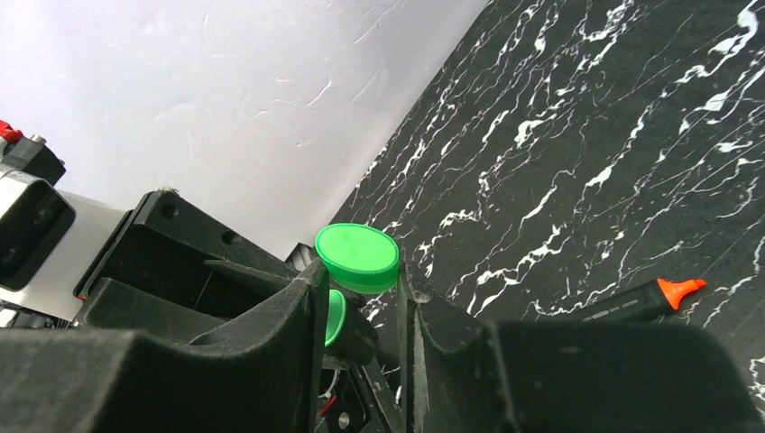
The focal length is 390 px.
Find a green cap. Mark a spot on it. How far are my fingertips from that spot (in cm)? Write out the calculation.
Where the fingertips would meet: at (362, 267), depth ≈ 14.9 cm
Green cap: at (357, 250), depth ≈ 12.1 cm
Ahead = object depth - fingertip depth = 12.1 - 14.9 = -2.8 cm
Right of the fingertips ≈ 0.0 cm
Down from the fingertips ≈ -0.8 cm
Distance = √(ahead² + right² + down²) = √((-2.8)² + 0.0² + (-0.8)²) = 2.9 cm
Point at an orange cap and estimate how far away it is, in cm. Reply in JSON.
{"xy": [676, 290], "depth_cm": 30.1}
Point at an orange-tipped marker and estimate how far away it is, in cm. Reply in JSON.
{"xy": [646, 301], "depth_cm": 31.2}
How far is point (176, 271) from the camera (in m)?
0.207
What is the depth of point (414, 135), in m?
0.664
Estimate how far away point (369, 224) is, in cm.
65.8
